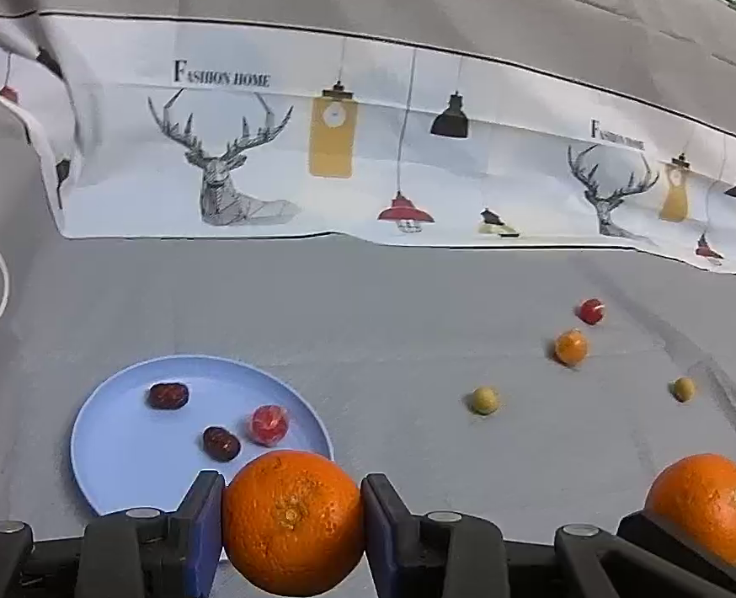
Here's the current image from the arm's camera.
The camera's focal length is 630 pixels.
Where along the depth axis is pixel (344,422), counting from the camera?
526 mm.
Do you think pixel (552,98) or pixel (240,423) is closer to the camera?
Pixel (240,423).
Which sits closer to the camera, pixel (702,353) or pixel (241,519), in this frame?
Pixel (241,519).
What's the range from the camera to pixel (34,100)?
582 mm.
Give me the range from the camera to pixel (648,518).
150 mm.
